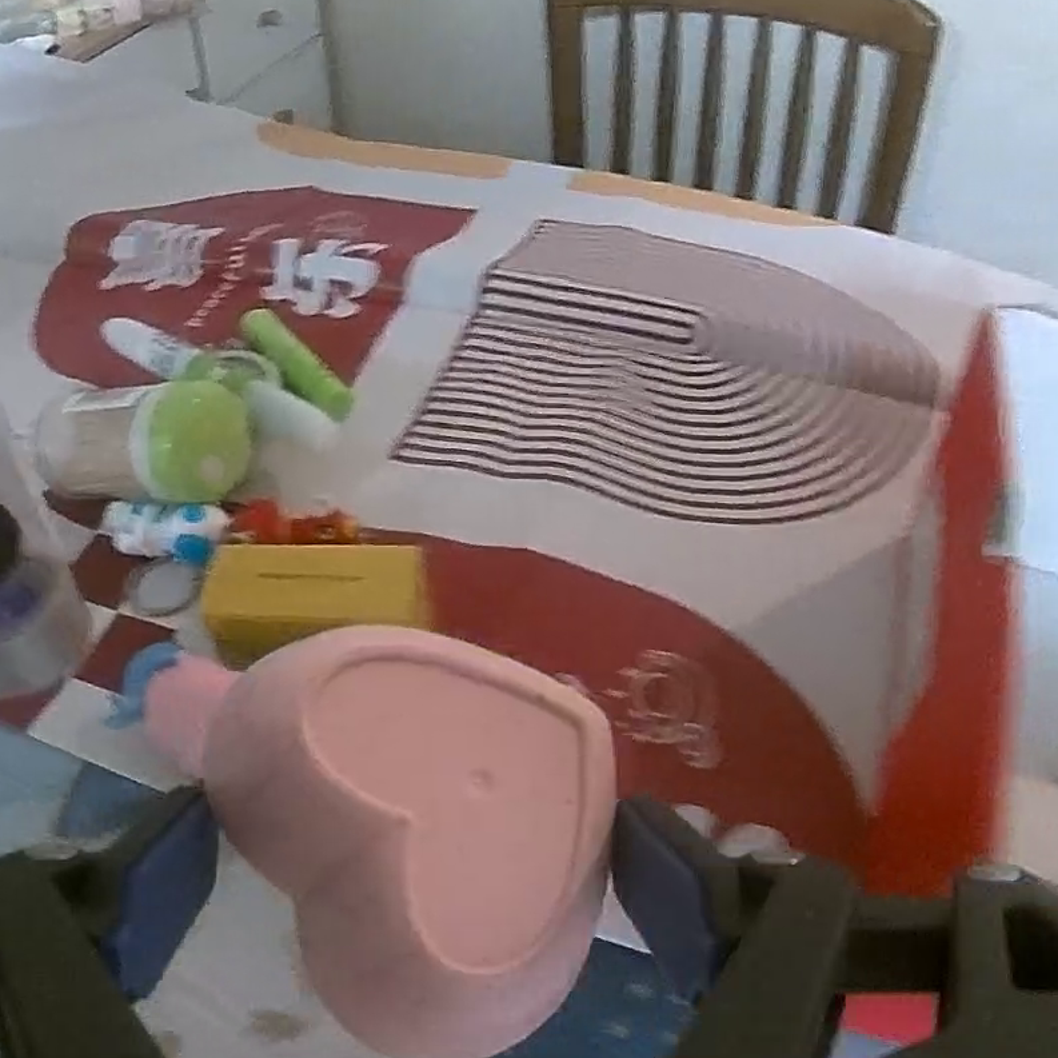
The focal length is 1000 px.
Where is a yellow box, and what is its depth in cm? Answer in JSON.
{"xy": [315, 590], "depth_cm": 32.1}
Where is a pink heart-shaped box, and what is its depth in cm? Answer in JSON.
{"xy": [442, 817], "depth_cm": 12.6}
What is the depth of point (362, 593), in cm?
31.8
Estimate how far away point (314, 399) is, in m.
0.426
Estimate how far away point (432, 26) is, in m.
1.148
